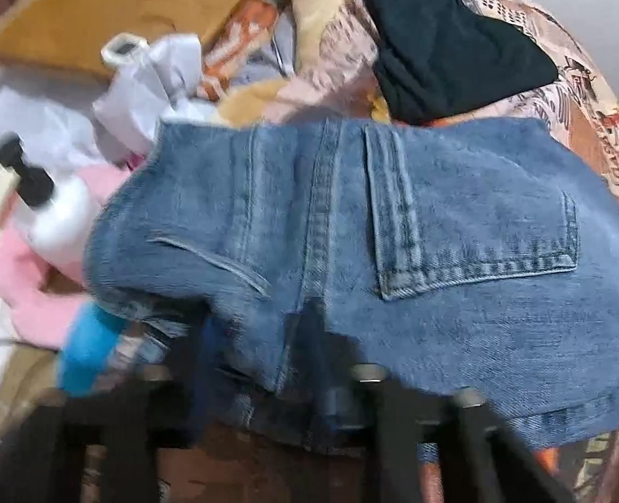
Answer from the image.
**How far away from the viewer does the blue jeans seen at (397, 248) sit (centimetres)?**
about 14.9cm

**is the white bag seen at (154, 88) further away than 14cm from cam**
yep

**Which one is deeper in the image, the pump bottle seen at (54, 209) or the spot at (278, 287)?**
the pump bottle seen at (54, 209)

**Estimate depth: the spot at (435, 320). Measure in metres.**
about 0.130m

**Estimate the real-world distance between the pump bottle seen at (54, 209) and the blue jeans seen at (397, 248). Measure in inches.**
about 8.6in

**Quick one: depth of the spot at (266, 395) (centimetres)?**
about 11.9cm

